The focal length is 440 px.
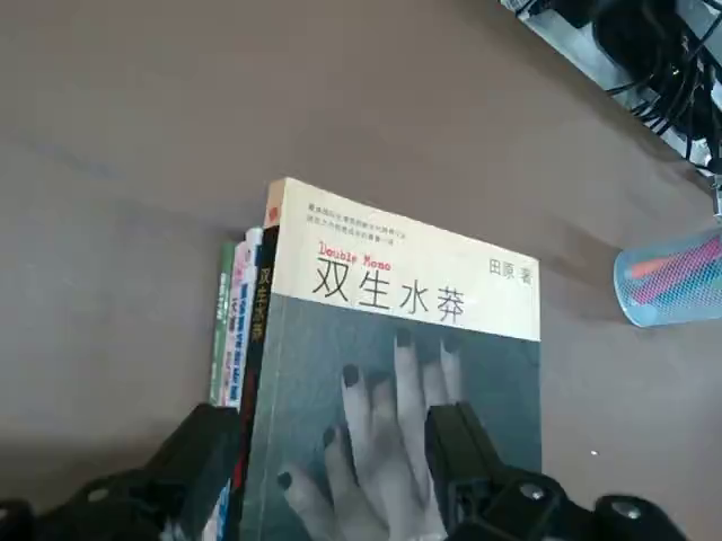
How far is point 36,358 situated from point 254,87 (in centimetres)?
17.8

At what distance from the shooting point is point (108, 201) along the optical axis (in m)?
0.20

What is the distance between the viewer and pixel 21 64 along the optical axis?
19.2 centimetres

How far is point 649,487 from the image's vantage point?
40.0 centimetres

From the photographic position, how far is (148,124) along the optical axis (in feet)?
0.71

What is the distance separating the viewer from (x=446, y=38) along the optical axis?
1.191 ft

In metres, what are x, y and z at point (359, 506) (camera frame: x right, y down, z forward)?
(-0.002, 0.098, 0.183)

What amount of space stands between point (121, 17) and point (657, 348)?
21.21 inches

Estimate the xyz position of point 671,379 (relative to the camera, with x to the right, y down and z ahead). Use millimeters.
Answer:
(330, 112, 463)

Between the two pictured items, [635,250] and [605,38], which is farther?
[605,38]

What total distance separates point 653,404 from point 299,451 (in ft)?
1.36

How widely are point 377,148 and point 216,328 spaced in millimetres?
162

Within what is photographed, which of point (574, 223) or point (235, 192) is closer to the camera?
point (235, 192)

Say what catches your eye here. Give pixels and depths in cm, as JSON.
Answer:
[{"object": "book", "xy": [396, 360], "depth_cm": 20.1}]

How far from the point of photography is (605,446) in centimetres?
37.4

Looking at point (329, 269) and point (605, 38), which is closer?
point (329, 269)

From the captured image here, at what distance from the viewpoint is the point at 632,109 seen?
1.781ft

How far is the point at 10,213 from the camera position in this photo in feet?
0.59
